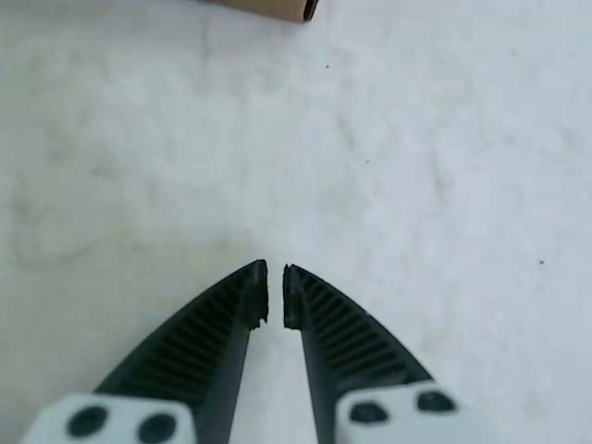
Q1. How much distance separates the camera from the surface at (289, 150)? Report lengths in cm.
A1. about 15.1 cm

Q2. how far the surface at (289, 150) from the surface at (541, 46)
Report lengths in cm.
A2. about 11.2 cm

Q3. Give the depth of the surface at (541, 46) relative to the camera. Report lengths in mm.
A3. about 168 mm

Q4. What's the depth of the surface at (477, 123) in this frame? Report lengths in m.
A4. about 0.161 m

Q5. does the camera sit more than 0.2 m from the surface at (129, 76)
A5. no

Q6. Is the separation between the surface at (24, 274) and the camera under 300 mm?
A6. yes

